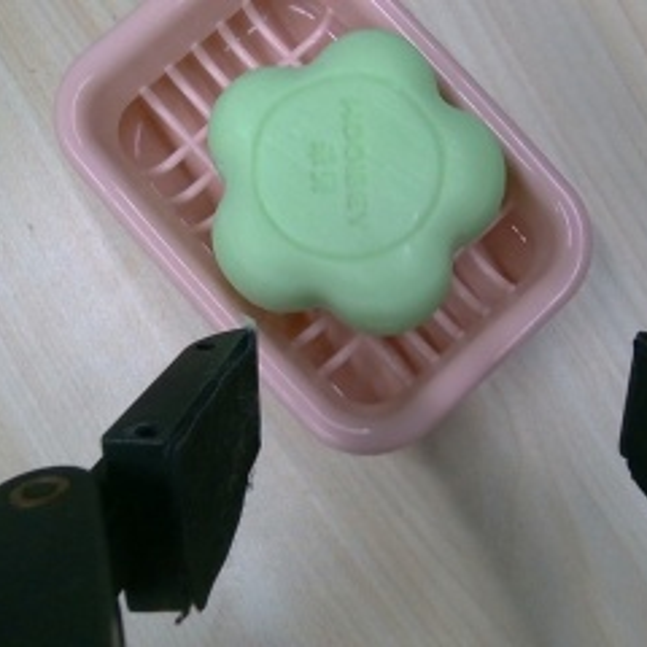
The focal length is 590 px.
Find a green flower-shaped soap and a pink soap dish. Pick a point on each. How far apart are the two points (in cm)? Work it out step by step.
Green flower-shaped soap: at (354, 176), depth ≈ 11.7 cm
Pink soap dish: at (165, 93), depth ≈ 14.2 cm
Difference across the image ≈ 5.4 cm
Depth difference = 14.2 - 11.7 = 2.5 cm
Straight-line distance = √(difference across the image² + depth difference²) = √(5.4² + 2.5²) = 6.0 cm
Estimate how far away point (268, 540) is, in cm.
16.4
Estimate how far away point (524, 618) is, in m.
0.164
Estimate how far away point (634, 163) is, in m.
0.172
